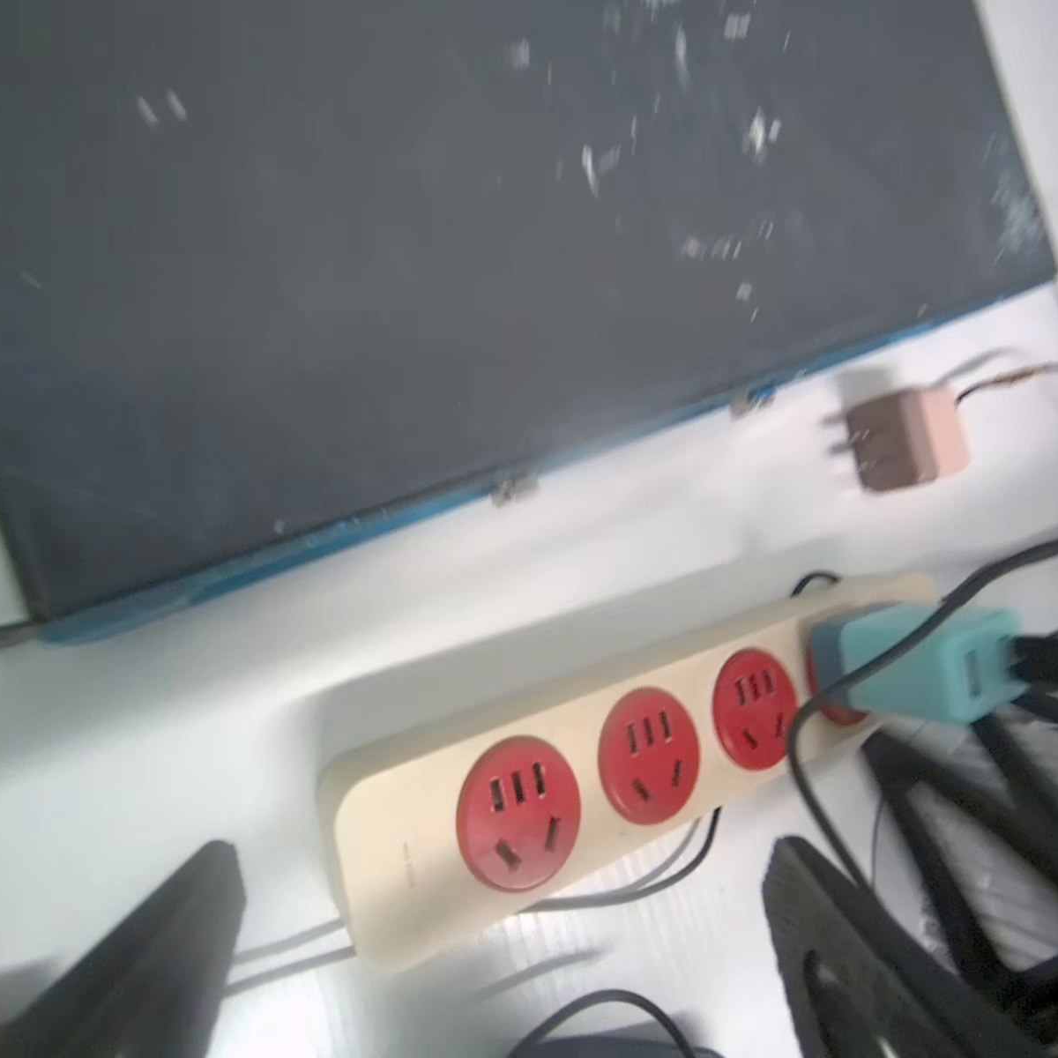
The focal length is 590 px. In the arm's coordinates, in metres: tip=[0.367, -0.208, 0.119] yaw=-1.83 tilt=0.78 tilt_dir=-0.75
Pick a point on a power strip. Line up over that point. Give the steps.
Power strip: at (381, 826)
Spot straight below the gripper: (397, 786)
Gap right in the image ≈ -0.004 m
Gap up in the image ≈ -0.008 m
Image right, in the arm's axes = (cos(yaw), sin(yaw)) = (cos(-1.83), sin(-1.83)) = (-0.256, -0.967)
Image up, in the arm's axes = (-sin(yaw), cos(yaw)) = (0.967, -0.256)
Move = gap right × image right + gap up × image up = -0.004 × (-0.256, -0.967) + (-0.008) × (0.967, -0.256) = (-0.007, 0.006) m
New position = tip + move = (0.367, -0.208) + (-0.007, 0.006) = (0.360, -0.202) m
Distance to move = √((-0.007)² + 0.006²) = 0.009 m
Lined up to begin with (within 0.02 m)? 0.009 < 0.02, so yes
